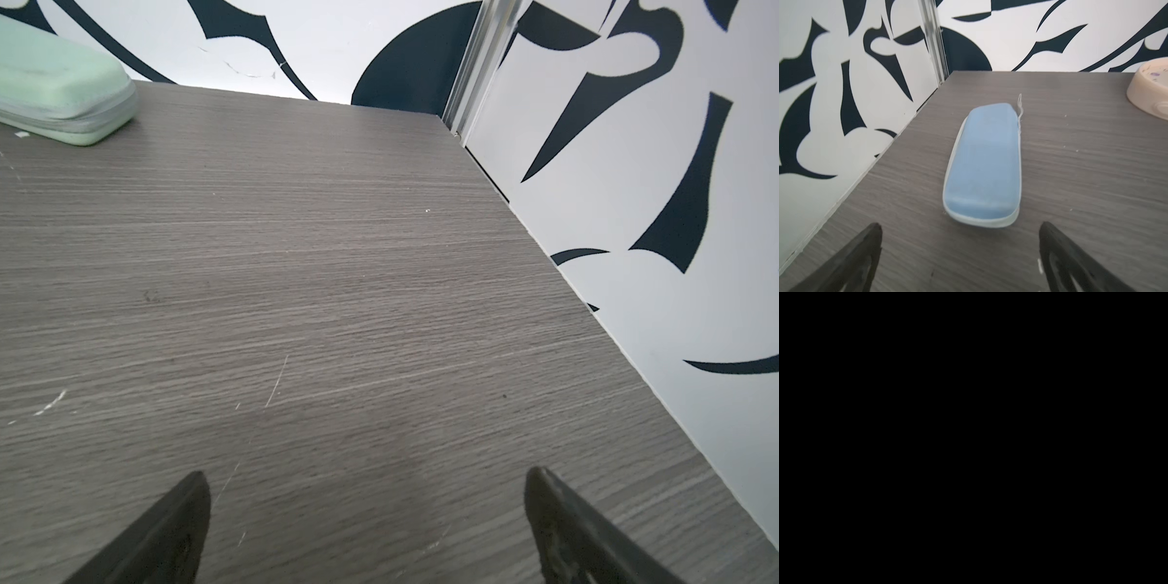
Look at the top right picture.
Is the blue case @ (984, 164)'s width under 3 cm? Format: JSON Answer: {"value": false}
